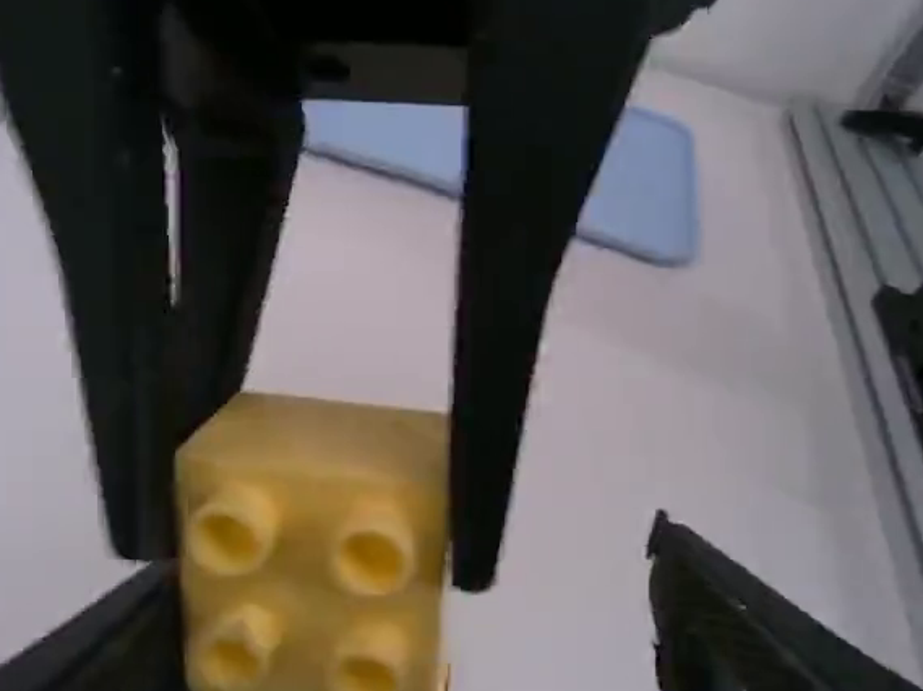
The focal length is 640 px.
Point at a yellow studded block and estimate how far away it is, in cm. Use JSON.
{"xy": [312, 500], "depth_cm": 7.1}
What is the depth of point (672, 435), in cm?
39.5
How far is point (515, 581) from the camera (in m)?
0.31
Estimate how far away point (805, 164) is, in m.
0.69
